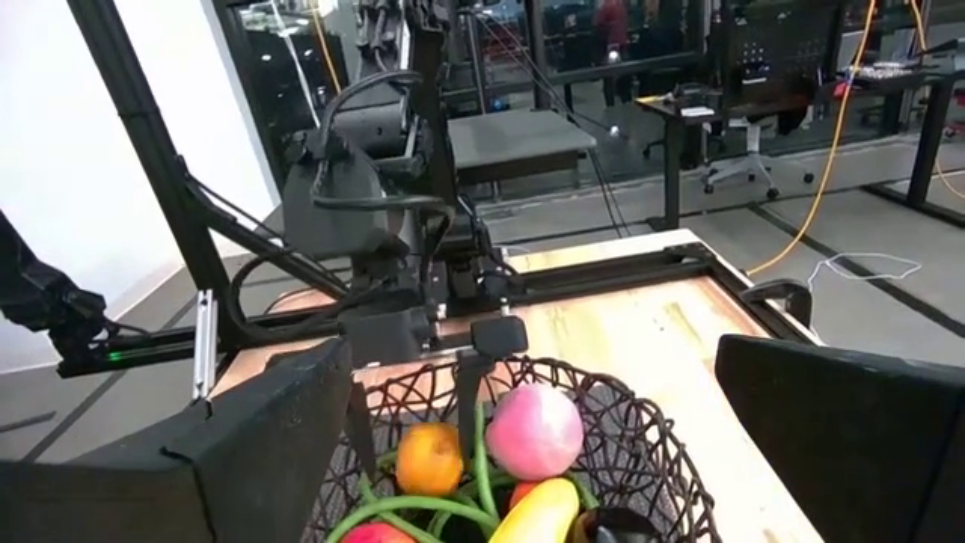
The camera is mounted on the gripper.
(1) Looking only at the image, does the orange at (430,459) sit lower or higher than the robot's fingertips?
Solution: lower
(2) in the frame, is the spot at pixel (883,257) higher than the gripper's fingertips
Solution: yes
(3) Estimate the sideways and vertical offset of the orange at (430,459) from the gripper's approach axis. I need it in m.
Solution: left by 0.06 and down by 0.21
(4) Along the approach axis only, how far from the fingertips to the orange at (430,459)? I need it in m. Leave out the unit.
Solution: 0.20
